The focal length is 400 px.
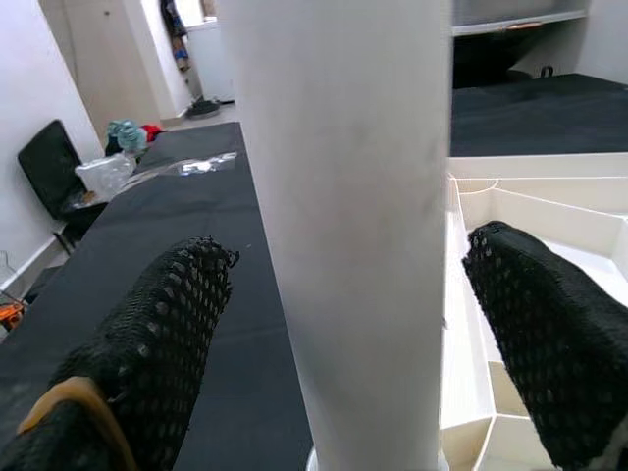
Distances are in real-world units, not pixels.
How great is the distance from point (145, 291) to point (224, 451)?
6.55 inches

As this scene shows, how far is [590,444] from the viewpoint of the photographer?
0.061 metres

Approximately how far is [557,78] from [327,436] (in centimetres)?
85.7

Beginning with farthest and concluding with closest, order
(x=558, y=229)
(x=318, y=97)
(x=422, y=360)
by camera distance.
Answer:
(x=558, y=229), (x=422, y=360), (x=318, y=97)

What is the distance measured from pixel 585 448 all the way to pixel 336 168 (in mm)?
59

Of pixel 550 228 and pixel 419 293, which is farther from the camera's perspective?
pixel 550 228

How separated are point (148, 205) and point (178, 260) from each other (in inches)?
16.46

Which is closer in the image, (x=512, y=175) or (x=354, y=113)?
(x=354, y=113)

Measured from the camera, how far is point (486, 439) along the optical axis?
0.159 metres

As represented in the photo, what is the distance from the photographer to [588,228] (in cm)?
29.9

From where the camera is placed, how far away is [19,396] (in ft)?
0.812

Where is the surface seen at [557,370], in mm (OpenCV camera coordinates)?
(40, 23, 66)

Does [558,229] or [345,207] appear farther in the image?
[558,229]

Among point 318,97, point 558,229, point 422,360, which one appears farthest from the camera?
point 558,229

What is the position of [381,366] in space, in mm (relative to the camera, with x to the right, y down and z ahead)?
(14, 29, 85)

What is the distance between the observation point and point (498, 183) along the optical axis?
34.0 centimetres

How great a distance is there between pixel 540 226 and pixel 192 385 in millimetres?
316

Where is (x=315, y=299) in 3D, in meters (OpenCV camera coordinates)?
(0.000, 0.014, 0.079)

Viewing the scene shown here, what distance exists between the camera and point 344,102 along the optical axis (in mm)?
62

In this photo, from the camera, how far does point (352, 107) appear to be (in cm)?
6.2

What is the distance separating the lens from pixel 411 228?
7.6 centimetres

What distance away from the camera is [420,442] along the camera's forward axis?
0.096m

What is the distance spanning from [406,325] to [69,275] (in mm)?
370
